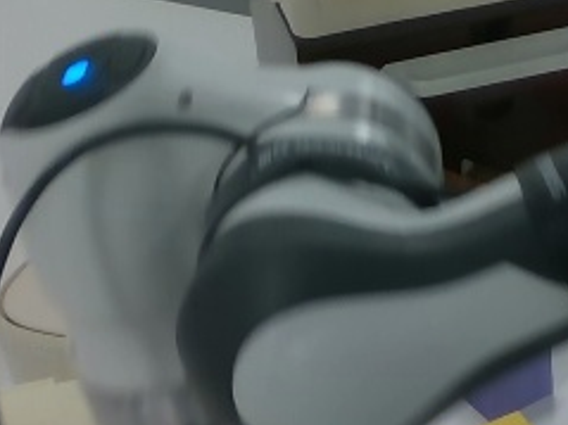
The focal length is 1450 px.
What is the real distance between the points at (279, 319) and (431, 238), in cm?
5.8
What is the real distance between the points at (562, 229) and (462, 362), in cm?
6.0
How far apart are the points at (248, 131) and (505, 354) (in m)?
0.140
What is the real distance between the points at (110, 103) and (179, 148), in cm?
3.5
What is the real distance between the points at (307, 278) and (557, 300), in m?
0.086
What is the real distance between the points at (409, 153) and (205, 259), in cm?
9.4
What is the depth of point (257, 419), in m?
0.503
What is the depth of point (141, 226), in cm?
56.9
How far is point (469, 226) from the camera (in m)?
0.490
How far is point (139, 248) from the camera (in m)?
0.573
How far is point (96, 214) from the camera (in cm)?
56.3
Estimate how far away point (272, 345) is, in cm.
48.8
